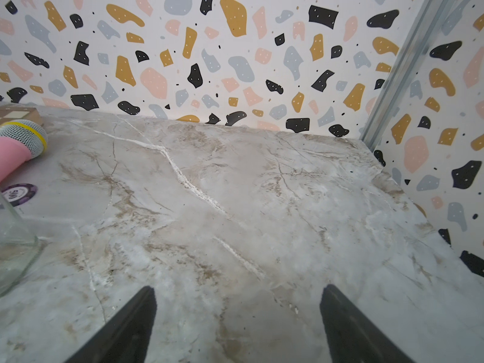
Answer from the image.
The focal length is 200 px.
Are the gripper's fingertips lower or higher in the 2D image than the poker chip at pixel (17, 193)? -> The gripper's fingertips are lower in the 2D image.
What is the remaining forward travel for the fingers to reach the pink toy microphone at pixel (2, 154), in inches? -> 7.0 inches ahead.
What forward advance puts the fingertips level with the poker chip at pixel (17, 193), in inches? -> 6.0 inches more.
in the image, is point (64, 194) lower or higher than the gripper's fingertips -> In the image, point (64, 194) appears higher than the gripper's fingertips.
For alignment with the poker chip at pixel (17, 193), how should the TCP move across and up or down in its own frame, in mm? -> Move 276 millimeters to the left and 37 millimeters down.
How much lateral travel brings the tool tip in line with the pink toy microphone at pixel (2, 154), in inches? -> I'd say 11.8 inches to the left.
